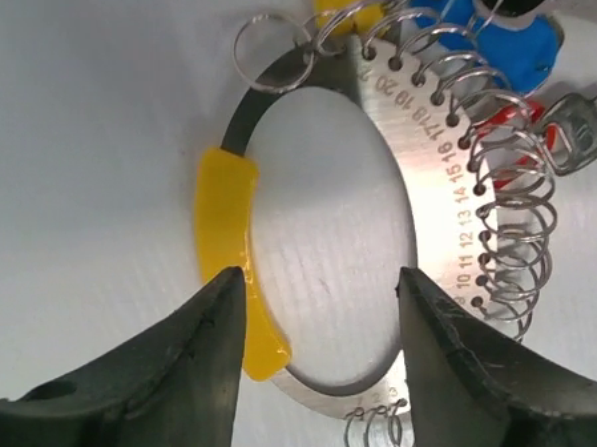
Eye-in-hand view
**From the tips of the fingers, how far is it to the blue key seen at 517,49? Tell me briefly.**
Roughly 87 millimeters.

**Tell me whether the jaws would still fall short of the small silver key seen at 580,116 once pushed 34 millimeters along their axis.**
Yep.

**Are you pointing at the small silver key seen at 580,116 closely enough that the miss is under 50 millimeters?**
Nope.

